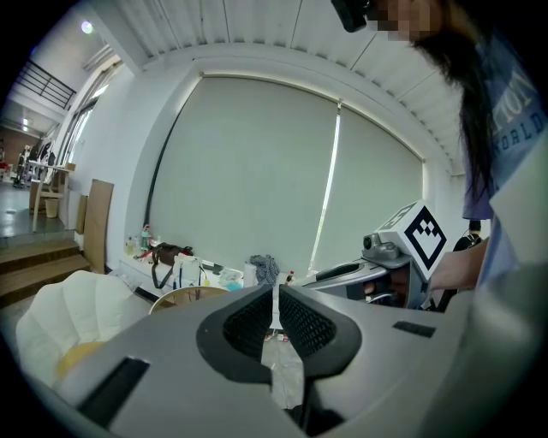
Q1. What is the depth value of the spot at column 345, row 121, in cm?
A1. roughly 116.9 cm

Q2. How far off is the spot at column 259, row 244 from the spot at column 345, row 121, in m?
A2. roughly 1.642 m

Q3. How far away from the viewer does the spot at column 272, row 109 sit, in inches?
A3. roughly 42.6 in

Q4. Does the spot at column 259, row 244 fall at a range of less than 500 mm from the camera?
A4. no

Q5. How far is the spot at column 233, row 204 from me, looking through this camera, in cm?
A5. roughly 108.8 cm

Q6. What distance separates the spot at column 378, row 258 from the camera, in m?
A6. roughly 0.139 m

